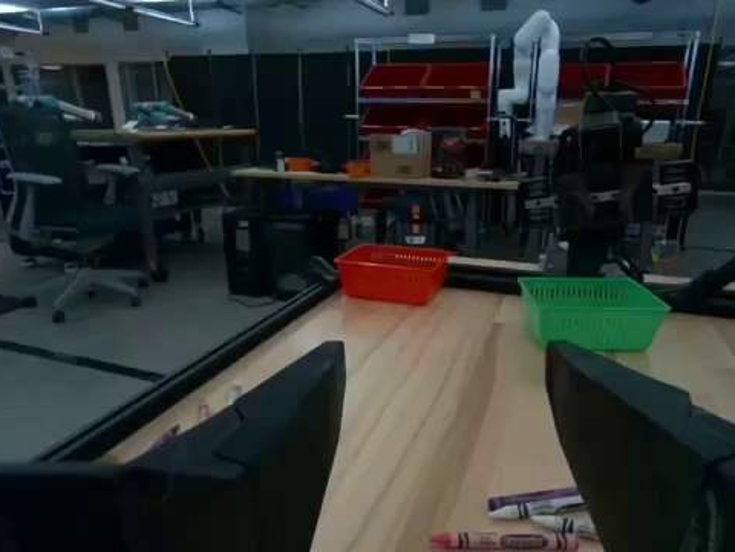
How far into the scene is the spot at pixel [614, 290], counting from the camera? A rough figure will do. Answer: 0.6 m
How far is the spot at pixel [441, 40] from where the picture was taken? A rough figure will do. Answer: 3.5 m
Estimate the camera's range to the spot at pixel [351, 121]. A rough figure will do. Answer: 3.7 m
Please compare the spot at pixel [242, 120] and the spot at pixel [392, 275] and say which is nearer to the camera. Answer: the spot at pixel [392, 275]
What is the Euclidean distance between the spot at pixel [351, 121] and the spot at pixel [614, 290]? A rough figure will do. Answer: 3.3 m
